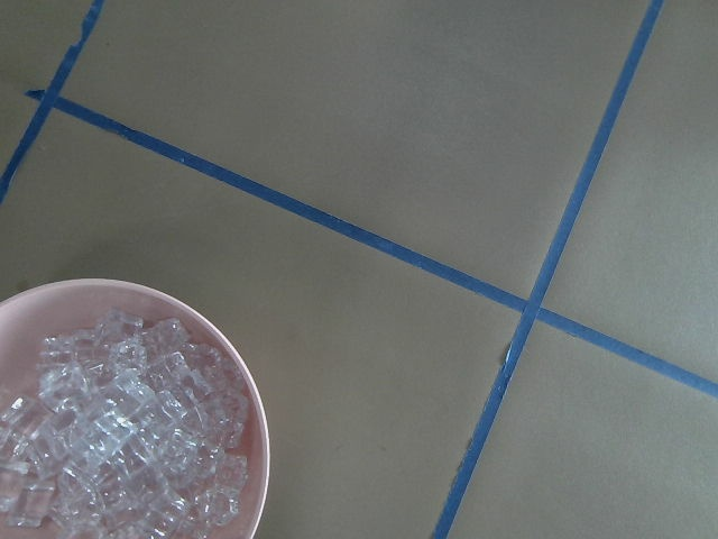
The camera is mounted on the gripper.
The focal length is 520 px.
Give me the depth of the spot at (233, 304).
1: 38.8 cm
2: 22.0 cm
1: 38.8 cm
Give me the depth of the spot at (635, 299).
1: 39.8 cm
2: 27.6 cm
1: 39.8 cm
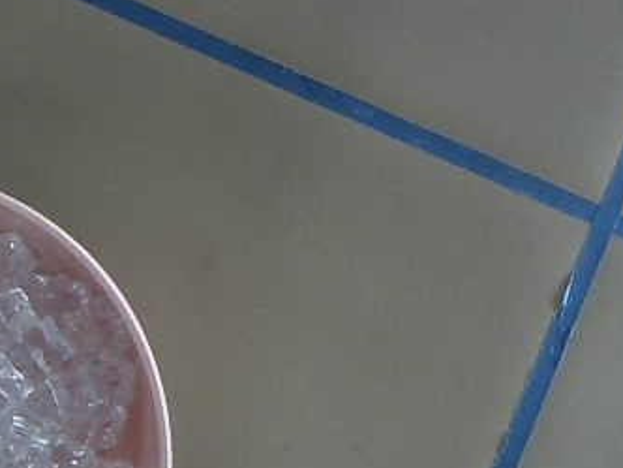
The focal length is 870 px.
Give me the depth of the spot at (139, 181).
1: 27.7 cm
2: 39.2 cm
2: 39.2 cm
Give me the depth of the spot at (588, 326).
1: 8.2 cm
2: 39.7 cm
3: 87.4 cm
4: 18.1 cm
2: 39.7 cm
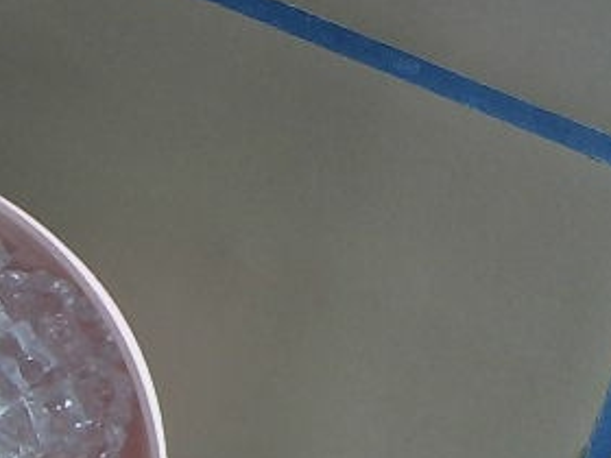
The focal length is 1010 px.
Give me the depth of the spot at (110, 247).
1: 301.0 cm
2: 76.0 cm
3: 38.2 cm
4: 151.2 cm
3: 38.2 cm
Give me the depth of the spot at (601, 380).
1: 37.3 cm
2: 21.8 cm
1: 37.3 cm
